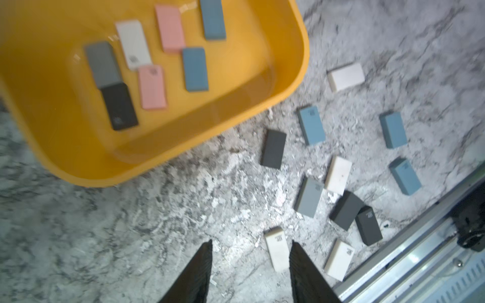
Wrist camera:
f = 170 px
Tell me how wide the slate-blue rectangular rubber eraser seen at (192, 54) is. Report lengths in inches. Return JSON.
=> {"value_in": 1.0}
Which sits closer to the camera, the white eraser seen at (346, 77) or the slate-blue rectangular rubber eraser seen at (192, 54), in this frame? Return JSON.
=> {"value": "slate-blue rectangular rubber eraser"}
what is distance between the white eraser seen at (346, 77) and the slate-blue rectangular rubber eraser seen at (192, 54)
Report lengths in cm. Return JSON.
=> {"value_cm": 19.3}
